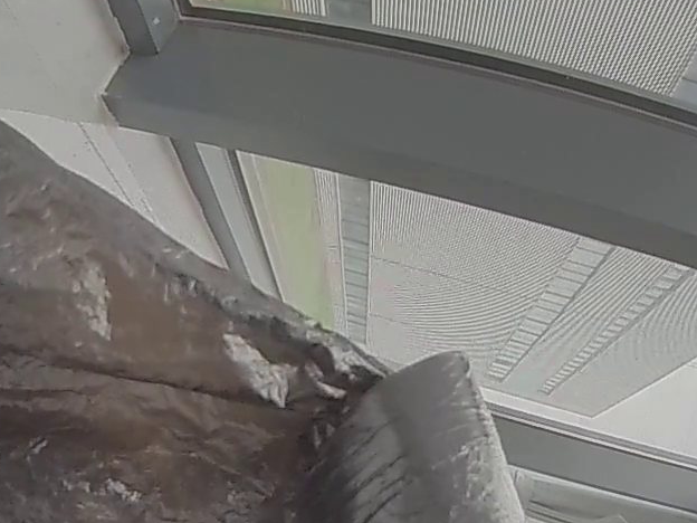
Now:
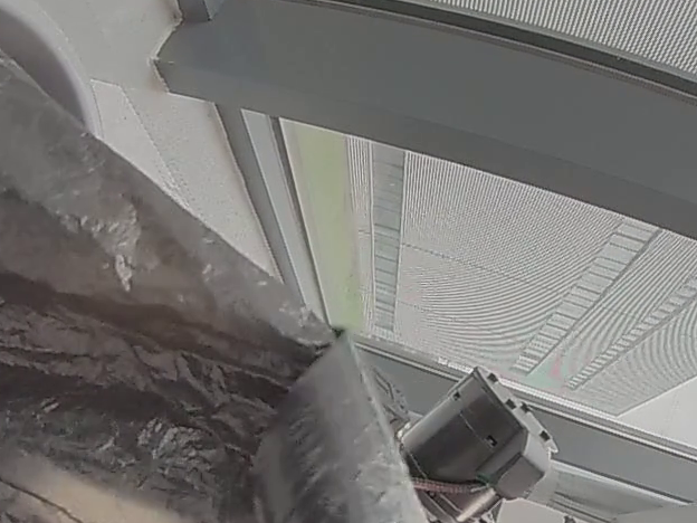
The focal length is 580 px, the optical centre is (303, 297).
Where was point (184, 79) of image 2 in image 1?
[134, 114]
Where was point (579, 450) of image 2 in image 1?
[551, 458]
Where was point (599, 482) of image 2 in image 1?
[571, 488]
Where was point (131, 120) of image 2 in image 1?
[85, 153]
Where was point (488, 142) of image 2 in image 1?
[443, 165]
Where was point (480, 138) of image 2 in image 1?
[435, 161]
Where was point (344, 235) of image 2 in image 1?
[309, 255]
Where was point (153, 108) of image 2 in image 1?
[106, 142]
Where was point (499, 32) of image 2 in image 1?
[451, 53]
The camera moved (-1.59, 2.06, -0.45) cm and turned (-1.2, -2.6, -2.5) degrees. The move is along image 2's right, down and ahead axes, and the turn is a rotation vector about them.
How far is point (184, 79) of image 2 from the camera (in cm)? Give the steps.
Same point in image 1: (134, 114)
Lens distortion: too large to triangulate
Depth by eye: about 69.8 cm
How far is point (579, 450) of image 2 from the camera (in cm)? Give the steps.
Same point in image 1: (551, 458)
Lens distortion: too large to triangulate
Depth by eye: about 193.6 cm
